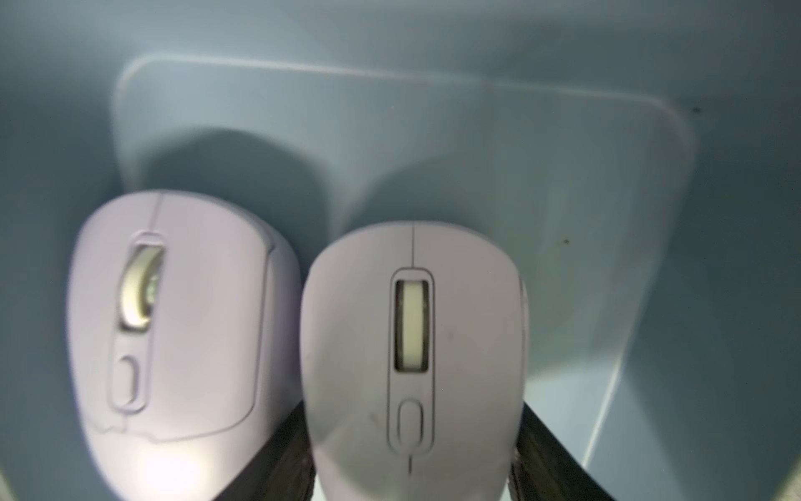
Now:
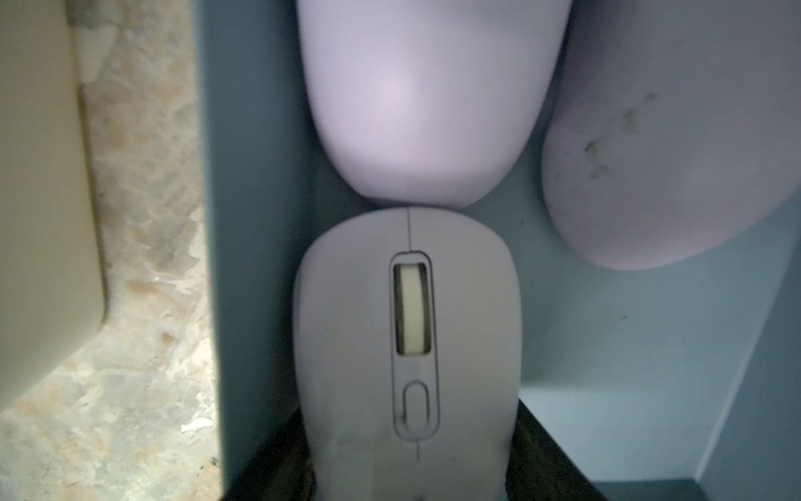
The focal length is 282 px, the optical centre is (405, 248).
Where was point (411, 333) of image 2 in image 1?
moved
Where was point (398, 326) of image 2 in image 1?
moved
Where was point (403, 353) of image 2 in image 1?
moved
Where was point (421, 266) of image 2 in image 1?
moved
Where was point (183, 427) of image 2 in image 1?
out of view
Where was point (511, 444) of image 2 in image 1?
on the gripper
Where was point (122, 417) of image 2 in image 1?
out of view
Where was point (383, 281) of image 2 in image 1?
moved
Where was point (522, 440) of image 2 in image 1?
on the gripper
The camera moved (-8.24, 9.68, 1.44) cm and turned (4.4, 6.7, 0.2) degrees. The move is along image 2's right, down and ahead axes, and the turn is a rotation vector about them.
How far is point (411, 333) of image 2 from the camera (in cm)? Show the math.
In image 1: it moved, so can't triangulate
Estimated depth ≈ 6.9 cm
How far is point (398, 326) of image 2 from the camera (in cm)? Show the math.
In image 1: it moved, so can't triangulate
Estimated depth ≈ 6.9 cm
